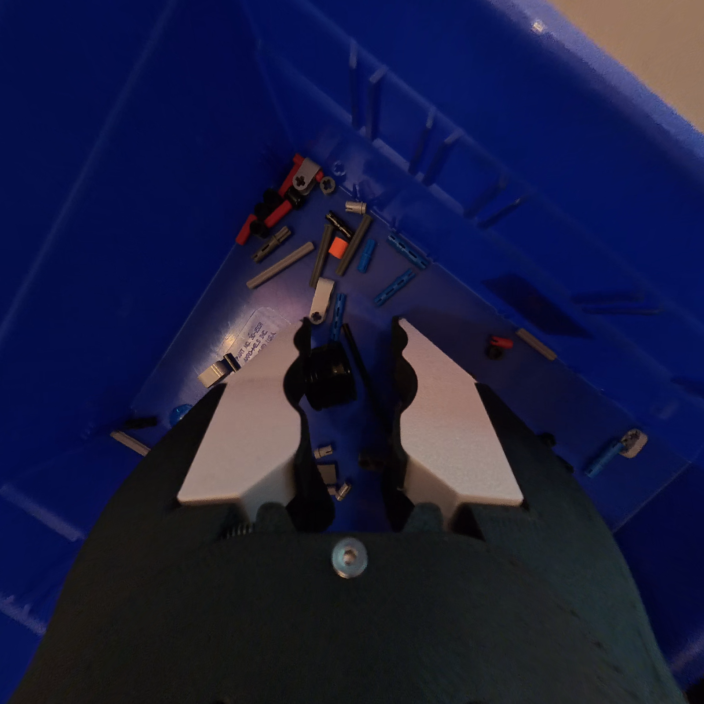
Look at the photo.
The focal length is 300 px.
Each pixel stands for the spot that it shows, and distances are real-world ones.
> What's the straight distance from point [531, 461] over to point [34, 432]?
176 mm
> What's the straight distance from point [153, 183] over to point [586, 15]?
195 mm
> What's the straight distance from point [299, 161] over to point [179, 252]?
68 mm
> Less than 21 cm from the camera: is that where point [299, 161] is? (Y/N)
Y
